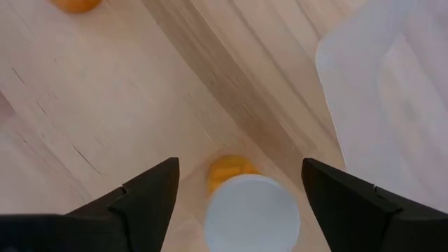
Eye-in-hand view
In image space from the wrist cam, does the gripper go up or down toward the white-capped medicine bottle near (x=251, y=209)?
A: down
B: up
A
